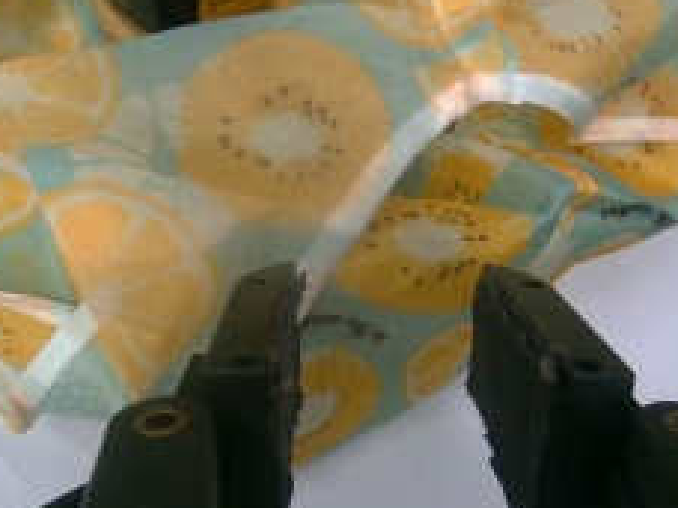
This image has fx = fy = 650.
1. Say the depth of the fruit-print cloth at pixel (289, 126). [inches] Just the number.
5.9
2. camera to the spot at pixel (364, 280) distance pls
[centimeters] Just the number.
15.5
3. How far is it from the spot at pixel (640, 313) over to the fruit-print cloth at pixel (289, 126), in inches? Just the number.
6.4
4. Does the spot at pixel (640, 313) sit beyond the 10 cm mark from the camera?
yes
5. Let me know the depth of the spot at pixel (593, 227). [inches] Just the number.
6.8
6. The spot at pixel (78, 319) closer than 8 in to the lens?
yes
